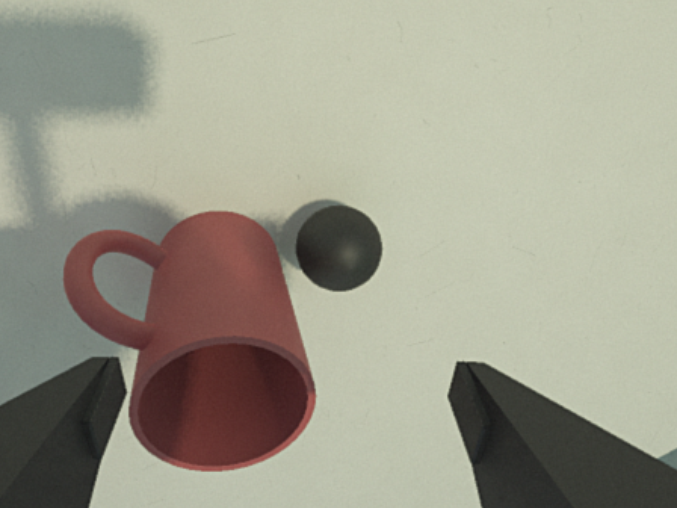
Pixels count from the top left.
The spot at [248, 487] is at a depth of 13.4 in.
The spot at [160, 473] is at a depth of 12.3 in.
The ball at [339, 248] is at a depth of 8.3 in.
